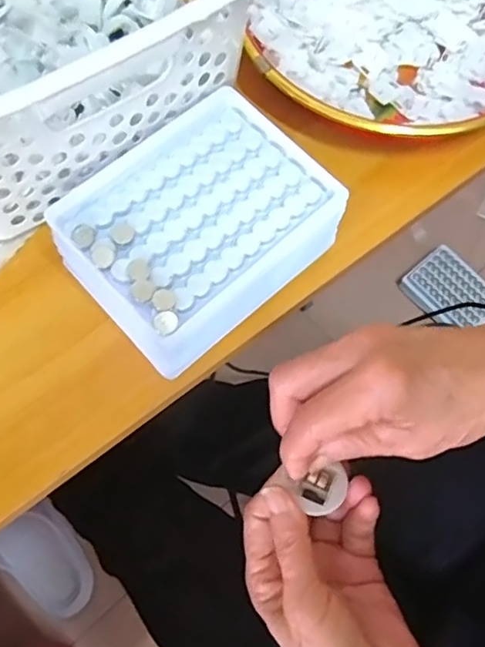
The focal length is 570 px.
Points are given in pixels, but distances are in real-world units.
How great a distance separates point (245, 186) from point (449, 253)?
0.67 metres

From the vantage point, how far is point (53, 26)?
35.1 centimetres

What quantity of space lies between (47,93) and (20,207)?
8.1 cm

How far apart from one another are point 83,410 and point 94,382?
0.054ft

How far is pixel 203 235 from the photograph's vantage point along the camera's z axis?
295 mm

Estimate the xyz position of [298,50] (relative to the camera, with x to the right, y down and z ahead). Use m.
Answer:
(0.036, -0.180, 0.377)

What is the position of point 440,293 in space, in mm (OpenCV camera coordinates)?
(298, -46, 865)

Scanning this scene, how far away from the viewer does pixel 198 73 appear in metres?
0.31

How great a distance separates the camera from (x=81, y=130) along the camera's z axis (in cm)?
28.3

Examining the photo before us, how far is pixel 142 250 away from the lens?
0.936ft

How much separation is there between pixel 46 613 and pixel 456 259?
0.76m

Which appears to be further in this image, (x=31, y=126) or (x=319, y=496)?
(x=319, y=496)

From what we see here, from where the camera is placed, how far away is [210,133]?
0.32m

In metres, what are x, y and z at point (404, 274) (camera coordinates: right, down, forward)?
(0.251, -0.076, 0.892)

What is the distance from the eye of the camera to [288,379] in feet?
0.88

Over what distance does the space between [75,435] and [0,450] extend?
38mm

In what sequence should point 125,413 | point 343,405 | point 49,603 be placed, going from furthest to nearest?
point 49,603 > point 125,413 > point 343,405

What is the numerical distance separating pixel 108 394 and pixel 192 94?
173 millimetres

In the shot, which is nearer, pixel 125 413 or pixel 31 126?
pixel 31 126

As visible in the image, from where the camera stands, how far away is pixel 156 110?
12.12 inches

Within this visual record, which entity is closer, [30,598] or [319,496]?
[319,496]

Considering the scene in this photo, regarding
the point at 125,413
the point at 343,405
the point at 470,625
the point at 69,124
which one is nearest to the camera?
the point at 343,405

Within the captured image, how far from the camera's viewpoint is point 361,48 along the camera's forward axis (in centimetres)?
38.9
